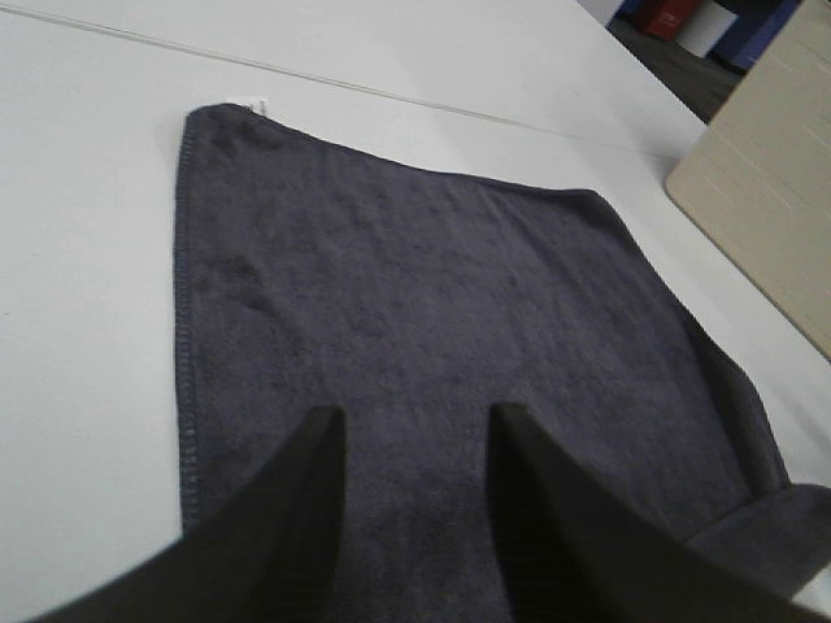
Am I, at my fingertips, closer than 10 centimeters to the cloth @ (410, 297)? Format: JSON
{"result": false}

